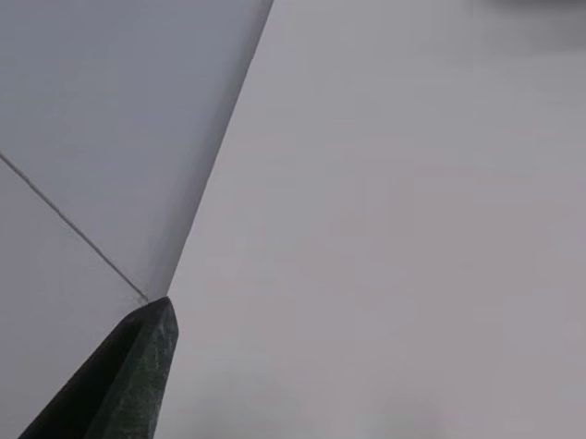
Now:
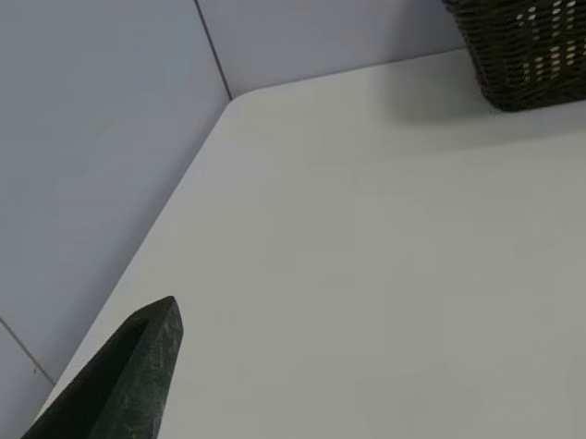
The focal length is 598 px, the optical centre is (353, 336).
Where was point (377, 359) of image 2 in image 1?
[464, 321]
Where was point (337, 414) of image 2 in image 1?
[427, 378]
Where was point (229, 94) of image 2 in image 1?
out of view
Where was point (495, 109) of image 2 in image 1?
out of view
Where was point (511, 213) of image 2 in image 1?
out of view
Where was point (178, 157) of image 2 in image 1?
[248, 33]
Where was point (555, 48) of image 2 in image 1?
out of view
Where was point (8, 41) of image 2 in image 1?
out of view
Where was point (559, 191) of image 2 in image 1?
out of view
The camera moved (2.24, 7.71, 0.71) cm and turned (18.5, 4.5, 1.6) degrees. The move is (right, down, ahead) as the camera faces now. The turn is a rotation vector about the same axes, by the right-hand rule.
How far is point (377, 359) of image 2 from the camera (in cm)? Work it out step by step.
Match in image 1: (464, 321)
Lens distortion: small
Without the rotation = (464, 321) rotated by (-18.5, -4.5, -1.6) degrees = (422, 516)
Shift in y = 516 − 359 = 157 px
Pixels from centre = 516 − 336 = 180 px
Depth = (focal length × move down − pixels from centre × move ahead) ÷ shift = (598 × 7.71 − 180 × 0.71) ÷ 157 = (4610.58 − 127.8) ÷ 157 = 4482.78 ÷ 157 = 28.6 cm
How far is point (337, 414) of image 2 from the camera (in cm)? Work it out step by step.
Match in image 1: (427, 378)
Lens distortion: small
Without the rotation = (427, 378) rotated by (-18.5, -4.5, -1.6) degrees = (387, 581)
Shift in y = 581 − 414 = 167 px
Pixels from centre = 581 − 336 = 245 px
Depth = (focal length × move down − pixels from centre × move ahead) ÷ shift = (598 × 7.71 − 245 × 0.71) ÷ 167 = (4610.58 − 173.95) ÷ 167 = 4436.63 ÷ 167 = 26.6 cm
